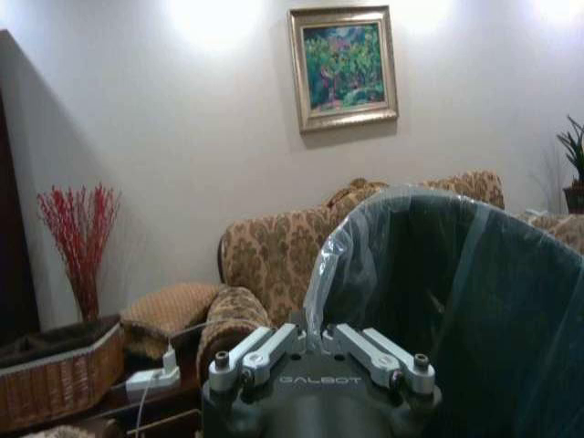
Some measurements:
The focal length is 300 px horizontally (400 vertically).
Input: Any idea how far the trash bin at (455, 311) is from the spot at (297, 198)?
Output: About 1.89 meters.
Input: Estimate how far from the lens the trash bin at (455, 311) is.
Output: 0.29 meters from the camera.
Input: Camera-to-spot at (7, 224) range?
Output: 1.68 meters from the camera.
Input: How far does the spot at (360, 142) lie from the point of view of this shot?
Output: Maybe 2.28 meters.
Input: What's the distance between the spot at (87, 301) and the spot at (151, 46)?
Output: They're about 1.27 meters apart.
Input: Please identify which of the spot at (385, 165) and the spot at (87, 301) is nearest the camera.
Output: The spot at (87, 301), I think.
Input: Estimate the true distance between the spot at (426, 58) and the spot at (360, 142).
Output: 0.78 meters or so.
